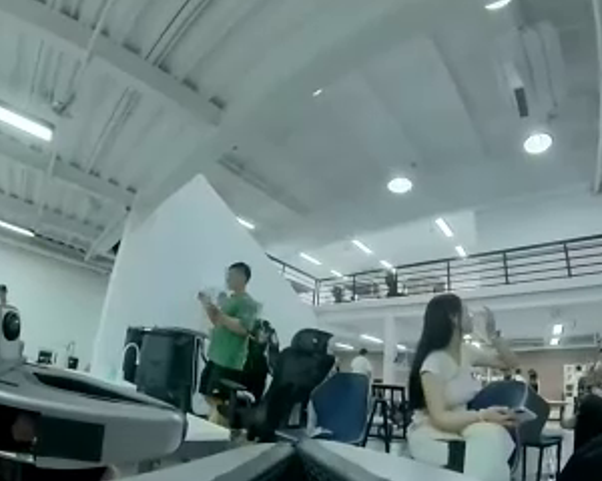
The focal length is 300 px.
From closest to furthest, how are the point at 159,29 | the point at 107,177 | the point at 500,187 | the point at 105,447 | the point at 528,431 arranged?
the point at 105,447
the point at 528,431
the point at 159,29
the point at 107,177
the point at 500,187

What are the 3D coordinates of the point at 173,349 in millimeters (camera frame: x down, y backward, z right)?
(957, -2474, -1152)

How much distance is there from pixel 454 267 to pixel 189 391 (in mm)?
5537

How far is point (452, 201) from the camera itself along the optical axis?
614.5 centimetres

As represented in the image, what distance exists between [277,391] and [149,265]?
2.303 metres

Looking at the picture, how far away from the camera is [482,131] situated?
4.875m

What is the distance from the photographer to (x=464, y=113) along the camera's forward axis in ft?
15.202

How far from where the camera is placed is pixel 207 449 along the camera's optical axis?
39.64 inches

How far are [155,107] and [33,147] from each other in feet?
5.492

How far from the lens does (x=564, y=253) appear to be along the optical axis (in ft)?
14.592

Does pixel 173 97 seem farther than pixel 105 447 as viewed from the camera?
Yes

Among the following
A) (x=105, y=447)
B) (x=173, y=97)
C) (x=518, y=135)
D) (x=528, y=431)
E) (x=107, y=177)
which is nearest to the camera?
(x=105, y=447)

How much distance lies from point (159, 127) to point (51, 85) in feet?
3.183

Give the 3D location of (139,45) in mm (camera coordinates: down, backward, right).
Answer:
(-1302, -1710, -1033)

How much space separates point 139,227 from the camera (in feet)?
10.106

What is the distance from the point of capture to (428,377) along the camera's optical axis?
1163mm

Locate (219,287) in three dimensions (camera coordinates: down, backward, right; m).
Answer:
(0.649, -4.149, -1.150)

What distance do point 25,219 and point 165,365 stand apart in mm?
3431

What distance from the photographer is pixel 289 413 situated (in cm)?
172.1

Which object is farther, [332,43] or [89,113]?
[89,113]

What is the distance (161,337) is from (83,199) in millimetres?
2381

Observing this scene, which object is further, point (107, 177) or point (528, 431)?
point (107, 177)

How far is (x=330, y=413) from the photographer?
1.657 metres
